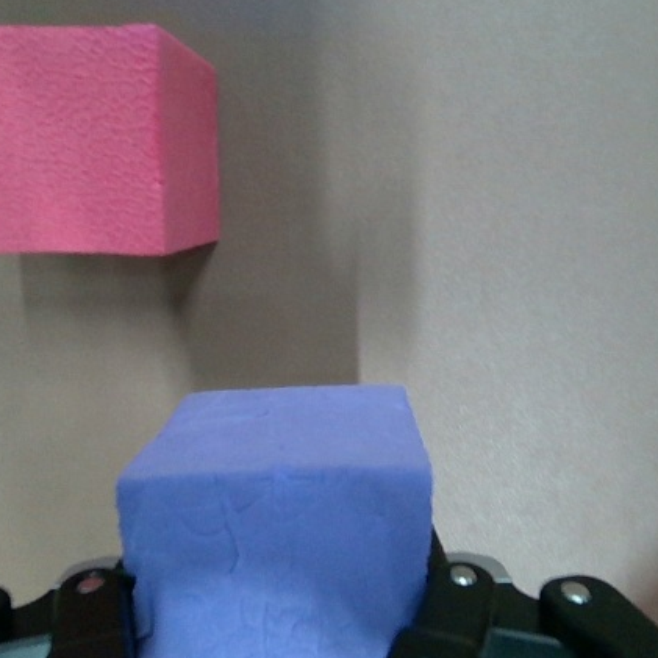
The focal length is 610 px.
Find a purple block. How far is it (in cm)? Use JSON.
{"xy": [275, 505], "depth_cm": 11.5}
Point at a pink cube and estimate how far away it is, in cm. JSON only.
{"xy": [85, 128], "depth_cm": 16.0}
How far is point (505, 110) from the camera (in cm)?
20.7
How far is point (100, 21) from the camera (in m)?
0.21
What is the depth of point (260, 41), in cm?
20.8
